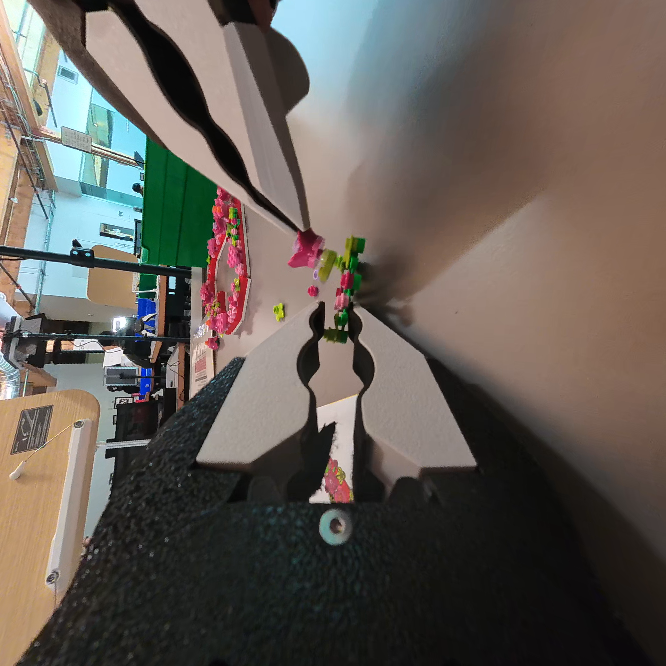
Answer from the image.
true distance the point at (9, 136) to the point at (437, 2):
808.1 centimetres
the point at (9, 136) depth:
485.4 centimetres
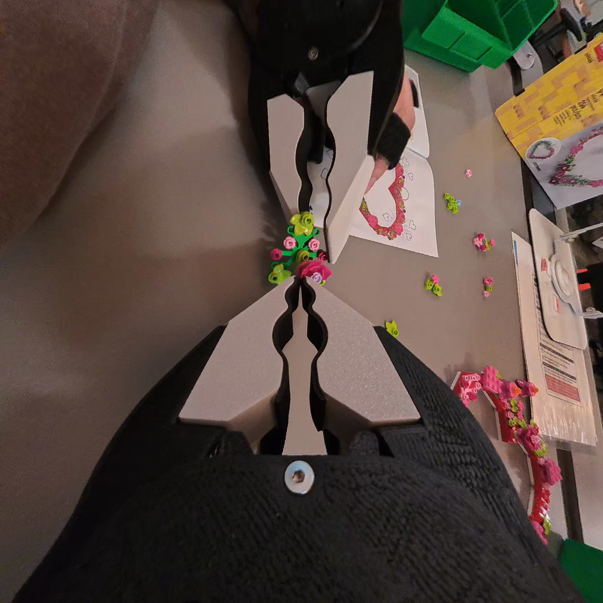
true distance the point at (388, 267) to the point at (300, 194):
11.9 centimetres
the point at (388, 267) depth:
23.8 centimetres
